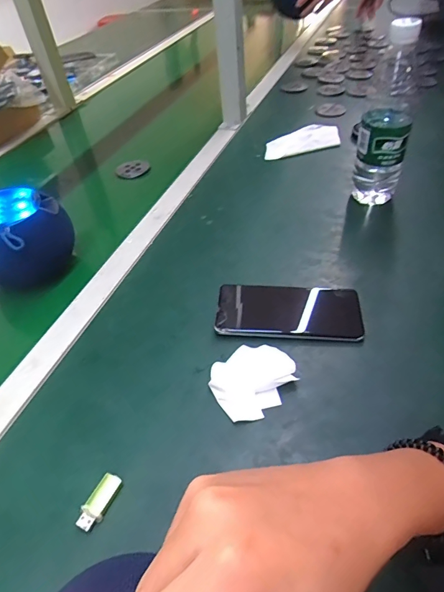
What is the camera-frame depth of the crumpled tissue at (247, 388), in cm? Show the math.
Edges: (209, 380), (297, 380)
Physical size parallel to the image plane ≈ 8.8 cm
Size in pixels = 297 - 209 = 88 px
Focal length ≈ 400 px
Distance = focal length · physical size / size in pixels = 400 · 8.8 / 88 = 40.0 cm
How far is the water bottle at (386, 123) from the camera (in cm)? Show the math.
Edges: (411, 17), (367, 205)
Physical size parallel to the image plane ≈ 26.2 cm
Size in pixels = √((411 - 367)² + (205 - 17)²) = 193 px
Distance = focal length · physical size / size in pixels = 400 · 26.2 / 193 = 54.3 cm
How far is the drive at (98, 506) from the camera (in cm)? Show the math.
Edges: (114, 474), (81, 530)
Physical size parallel to the image plane ≈ 5.4 cm
Size in pixels = √((114 - 81)² + (530 - 474)²) = 65 px
Distance = focal length · physical size / size in pixels = 400 · 5.4 / 65 = 33.2 cm
